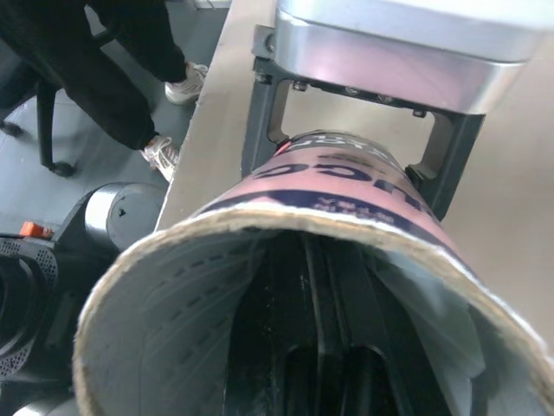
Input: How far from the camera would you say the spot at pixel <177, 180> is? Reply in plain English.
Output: 0.21 m from the camera.
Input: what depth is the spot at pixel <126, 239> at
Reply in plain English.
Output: That's 0.32 m.
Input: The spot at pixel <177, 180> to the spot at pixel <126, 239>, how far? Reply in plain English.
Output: Just about 0.14 m.
